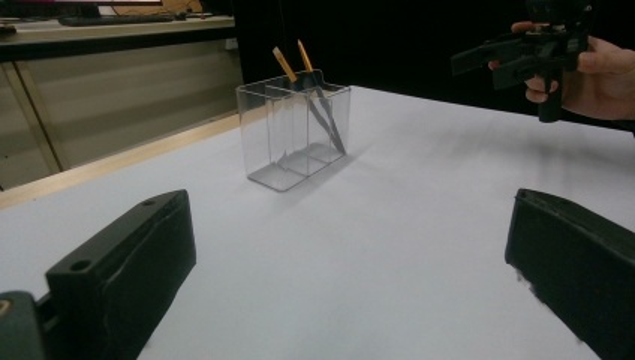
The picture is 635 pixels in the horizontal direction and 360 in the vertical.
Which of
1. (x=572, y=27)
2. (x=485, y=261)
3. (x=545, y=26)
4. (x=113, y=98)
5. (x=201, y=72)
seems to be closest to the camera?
(x=485, y=261)

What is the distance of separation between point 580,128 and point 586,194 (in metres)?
0.24

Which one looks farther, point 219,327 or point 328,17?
point 328,17

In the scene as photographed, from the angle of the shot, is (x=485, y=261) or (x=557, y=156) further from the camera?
(x=557, y=156)

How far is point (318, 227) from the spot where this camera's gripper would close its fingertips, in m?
0.18

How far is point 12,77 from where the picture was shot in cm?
108.5

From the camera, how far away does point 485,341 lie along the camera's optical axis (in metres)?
0.20

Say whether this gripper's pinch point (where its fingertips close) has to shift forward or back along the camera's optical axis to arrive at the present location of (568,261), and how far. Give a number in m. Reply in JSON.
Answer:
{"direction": "back", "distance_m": 0.037}

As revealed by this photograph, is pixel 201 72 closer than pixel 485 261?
No

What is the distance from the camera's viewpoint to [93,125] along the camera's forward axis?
4.389 feet

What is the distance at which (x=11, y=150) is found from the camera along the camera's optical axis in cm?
113.2

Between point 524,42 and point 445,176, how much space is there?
0.604ft

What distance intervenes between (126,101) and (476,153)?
1.48 m

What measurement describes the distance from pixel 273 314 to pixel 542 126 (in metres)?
0.52

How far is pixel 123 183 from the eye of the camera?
1.151ft

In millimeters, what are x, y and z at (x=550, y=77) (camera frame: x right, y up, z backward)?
(256, 114, -355)

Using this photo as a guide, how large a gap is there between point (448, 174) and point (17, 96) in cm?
142.0

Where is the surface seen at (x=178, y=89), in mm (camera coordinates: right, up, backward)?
(-693, 454, -1612)

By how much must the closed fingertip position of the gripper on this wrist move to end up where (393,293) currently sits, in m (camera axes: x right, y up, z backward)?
(0.043, -0.071, -0.112)

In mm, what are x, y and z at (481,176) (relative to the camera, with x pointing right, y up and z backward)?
(188, 5, -374)

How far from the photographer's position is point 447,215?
0.31 m

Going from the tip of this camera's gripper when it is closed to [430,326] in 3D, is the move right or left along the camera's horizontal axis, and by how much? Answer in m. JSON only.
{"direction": "right", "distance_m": 0.061}

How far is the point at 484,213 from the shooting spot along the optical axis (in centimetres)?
31.0

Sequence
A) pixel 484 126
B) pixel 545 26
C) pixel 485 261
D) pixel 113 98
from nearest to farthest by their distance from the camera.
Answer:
pixel 485 261, pixel 545 26, pixel 484 126, pixel 113 98

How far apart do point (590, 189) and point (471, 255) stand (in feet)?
0.66

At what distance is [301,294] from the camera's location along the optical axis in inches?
8.80

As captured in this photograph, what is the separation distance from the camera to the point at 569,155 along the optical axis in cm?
42.6
